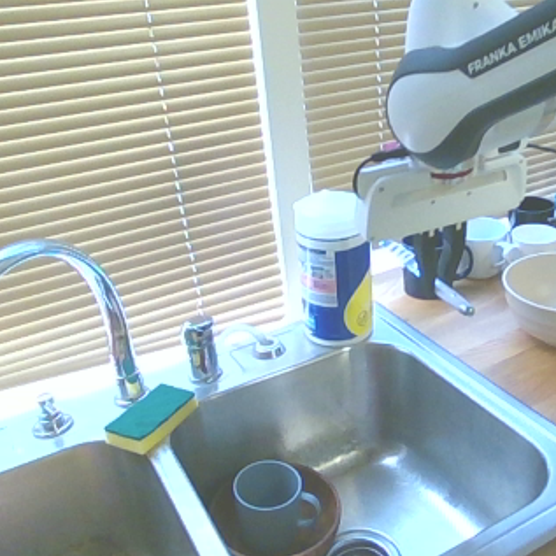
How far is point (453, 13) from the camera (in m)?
0.62
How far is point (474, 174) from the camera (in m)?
0.74
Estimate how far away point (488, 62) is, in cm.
49.0
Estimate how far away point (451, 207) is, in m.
0.74
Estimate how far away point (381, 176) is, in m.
0.69
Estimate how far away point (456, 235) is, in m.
0.78
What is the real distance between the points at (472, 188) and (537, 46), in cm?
29.3
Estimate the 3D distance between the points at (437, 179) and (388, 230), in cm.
7.4
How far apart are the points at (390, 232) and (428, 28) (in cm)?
21.1
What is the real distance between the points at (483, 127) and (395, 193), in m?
0.20
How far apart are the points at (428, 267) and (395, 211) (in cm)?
10.4
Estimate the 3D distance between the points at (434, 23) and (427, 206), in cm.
19.2
